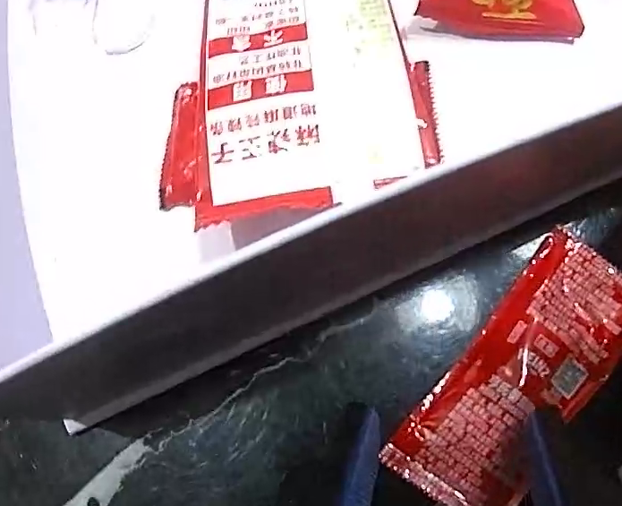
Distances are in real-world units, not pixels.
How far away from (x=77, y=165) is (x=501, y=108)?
127mm

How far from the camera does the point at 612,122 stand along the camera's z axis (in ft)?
0.31

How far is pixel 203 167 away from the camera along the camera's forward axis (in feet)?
0.44

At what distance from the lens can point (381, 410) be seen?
5.25 inches

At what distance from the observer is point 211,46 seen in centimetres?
14.3

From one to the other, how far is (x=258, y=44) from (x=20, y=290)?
0.09m

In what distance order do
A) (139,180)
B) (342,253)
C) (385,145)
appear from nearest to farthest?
(342,253) → (385,145) → (139,180)

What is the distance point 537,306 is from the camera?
12.8 cm

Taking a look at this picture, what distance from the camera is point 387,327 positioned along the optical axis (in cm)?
13.9

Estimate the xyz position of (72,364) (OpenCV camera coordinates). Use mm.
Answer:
(-44, 19, 92)

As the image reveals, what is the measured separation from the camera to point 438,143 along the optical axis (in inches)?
5.35

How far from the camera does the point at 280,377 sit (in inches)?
5.44

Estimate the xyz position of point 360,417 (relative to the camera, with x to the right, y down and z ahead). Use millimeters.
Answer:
(10, 36, 116)

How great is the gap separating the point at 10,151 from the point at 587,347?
0.18 m

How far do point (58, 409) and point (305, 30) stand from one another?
4.48 inches

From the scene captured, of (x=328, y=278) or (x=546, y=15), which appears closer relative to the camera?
(x=328, y=278)

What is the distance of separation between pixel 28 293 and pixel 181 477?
2.52 inches

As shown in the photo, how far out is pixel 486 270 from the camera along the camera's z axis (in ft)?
0.46

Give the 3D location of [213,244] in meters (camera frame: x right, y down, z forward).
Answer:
(-0.026, -0.002, 0.145)

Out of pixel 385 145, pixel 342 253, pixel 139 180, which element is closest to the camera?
pixel 342 253

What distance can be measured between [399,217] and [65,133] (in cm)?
11.8

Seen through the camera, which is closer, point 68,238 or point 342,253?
point 342,253

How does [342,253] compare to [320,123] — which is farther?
[320,123]
